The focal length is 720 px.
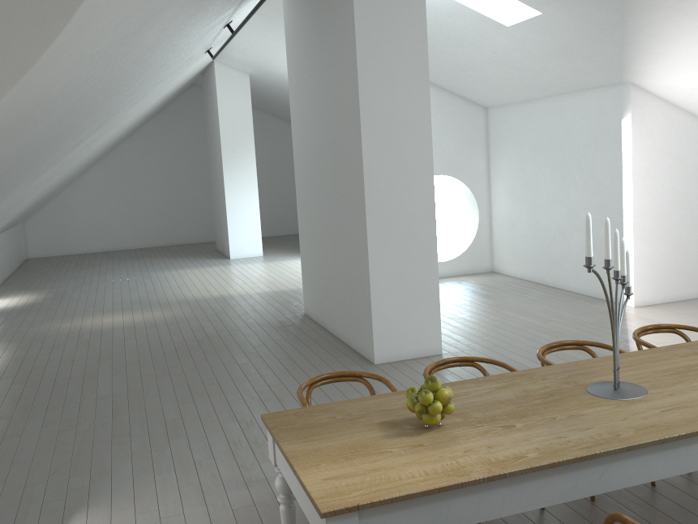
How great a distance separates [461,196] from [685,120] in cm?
1743

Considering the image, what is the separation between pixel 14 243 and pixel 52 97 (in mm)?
13572

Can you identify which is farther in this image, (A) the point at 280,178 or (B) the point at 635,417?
(A) the point at 280,178

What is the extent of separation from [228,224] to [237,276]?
2.60 metres

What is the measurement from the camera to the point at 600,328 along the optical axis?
25.0 feet

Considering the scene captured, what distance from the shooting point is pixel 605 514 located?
12.4 feet

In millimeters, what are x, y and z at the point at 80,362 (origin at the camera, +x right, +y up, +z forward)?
(-2811, -1048, 7584)

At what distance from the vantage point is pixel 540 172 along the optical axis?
396 inches

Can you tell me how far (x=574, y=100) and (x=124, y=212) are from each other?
12.7m

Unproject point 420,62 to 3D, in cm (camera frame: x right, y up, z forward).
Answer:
(66, 185, 661)

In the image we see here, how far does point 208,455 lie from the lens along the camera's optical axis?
4916mm

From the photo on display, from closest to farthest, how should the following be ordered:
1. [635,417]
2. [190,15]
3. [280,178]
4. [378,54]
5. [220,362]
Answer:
[635,417] → [190,15] → [378,54] → [220,362] → [280,178]

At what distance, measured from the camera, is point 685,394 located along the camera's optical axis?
321 centimetres

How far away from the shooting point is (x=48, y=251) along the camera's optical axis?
17.9m

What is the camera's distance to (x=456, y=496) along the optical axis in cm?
255

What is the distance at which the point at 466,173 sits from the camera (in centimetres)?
1130

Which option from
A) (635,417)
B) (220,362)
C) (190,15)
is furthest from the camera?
(220,362)

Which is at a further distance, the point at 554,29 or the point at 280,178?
the point at 280,178

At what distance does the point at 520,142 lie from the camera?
34.3 ft

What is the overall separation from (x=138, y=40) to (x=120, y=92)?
224cm

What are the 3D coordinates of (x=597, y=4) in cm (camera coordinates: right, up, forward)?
(227, 235, 648)

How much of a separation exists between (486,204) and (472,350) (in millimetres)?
4849

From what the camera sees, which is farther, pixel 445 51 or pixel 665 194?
pixel 445 51
